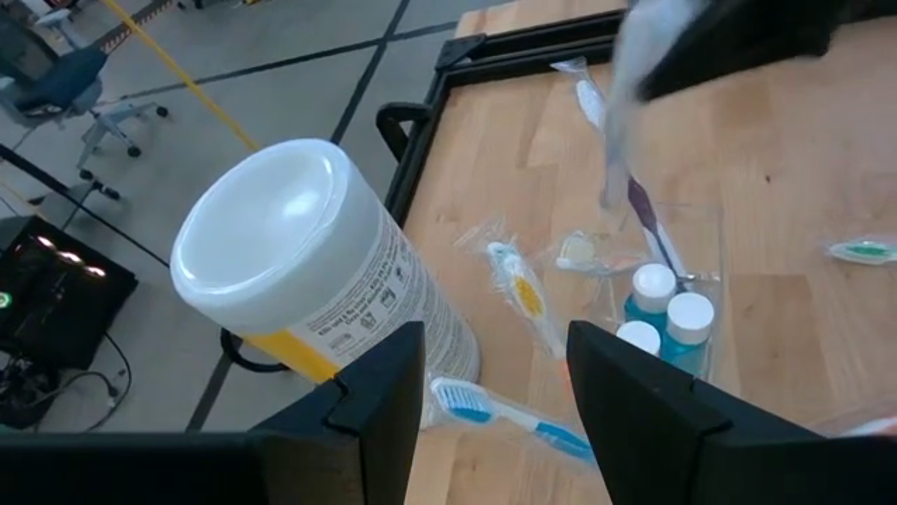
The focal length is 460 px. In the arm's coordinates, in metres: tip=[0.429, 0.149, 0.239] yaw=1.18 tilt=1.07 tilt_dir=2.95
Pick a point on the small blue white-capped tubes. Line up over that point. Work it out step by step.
Small blue white-capped tubes: at (674, 312)
Going straight down, the gripper lands: below the image
Offset right in the image ~ 0.064 m
Offset up in the image ~ 0.076 m
Image right, in the arm's axes = (cos(yaw), sin(yaw)) = (cos(1.18), sin(1.18)) = (0.381, 0.925)
Image up, in the arm's axes = (-sin(yaw), cos(yaw)) = (-0.925, 0.381)
Move = offset right * image right + offset up * image up = 0.064 * (0.381, 0.925) + 0.076 * (-0.925, 0.381) = (-0.046, 0.088) m
New position = tip + move = (0.429, 0.149) + (-0.046, 0.088) = (0.383, 0.237) m
Distance to move = sqrt((-0.046)**2 + 0.088**2) = 0.099 m
Lined up before moving (within 0.02 m)? 0.099 >= 0.02, so no
